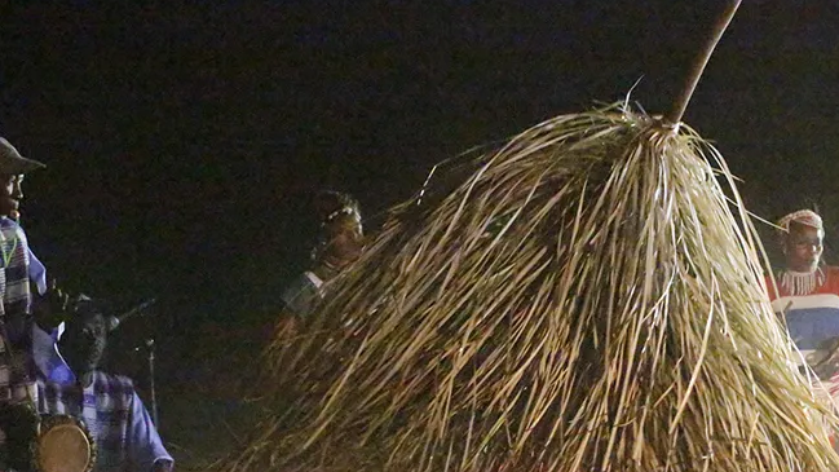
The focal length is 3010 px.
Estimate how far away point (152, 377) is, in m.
11.320
